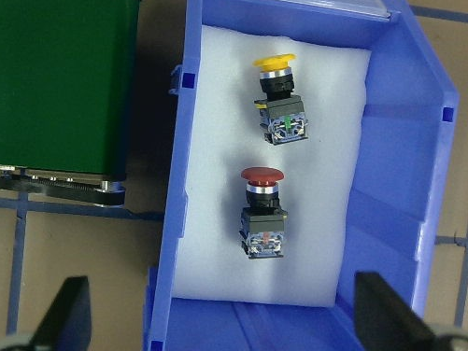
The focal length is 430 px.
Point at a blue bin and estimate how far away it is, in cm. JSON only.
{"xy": [407, 122], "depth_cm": 35.7}
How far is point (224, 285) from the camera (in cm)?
42.0
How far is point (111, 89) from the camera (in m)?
0.362
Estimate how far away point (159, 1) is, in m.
0.429
